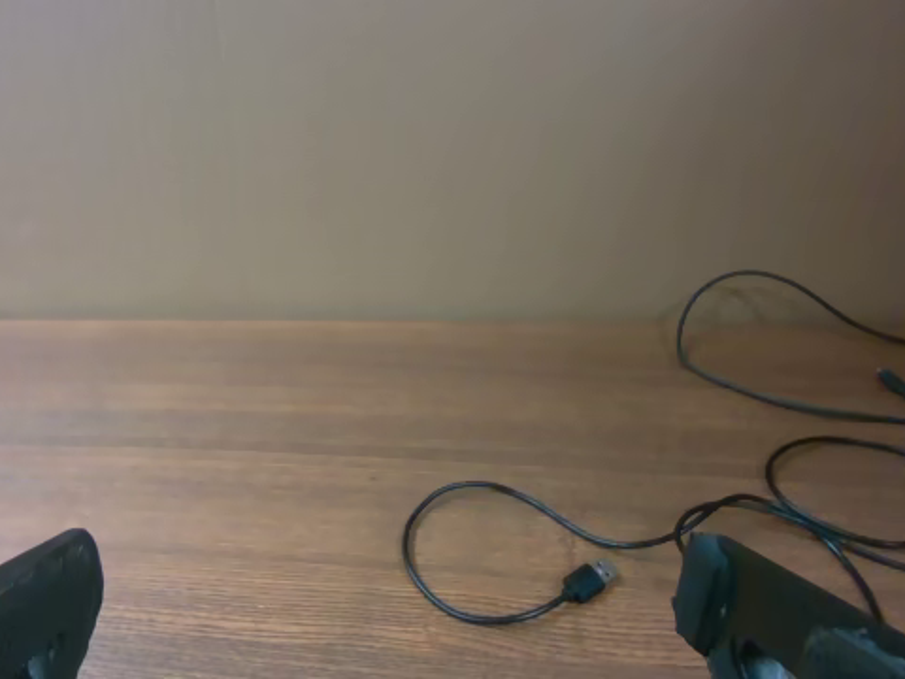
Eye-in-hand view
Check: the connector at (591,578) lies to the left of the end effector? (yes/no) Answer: No.
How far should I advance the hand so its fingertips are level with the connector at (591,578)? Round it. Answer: 17 cm.
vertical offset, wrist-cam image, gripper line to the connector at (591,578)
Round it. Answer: 18 cm down.
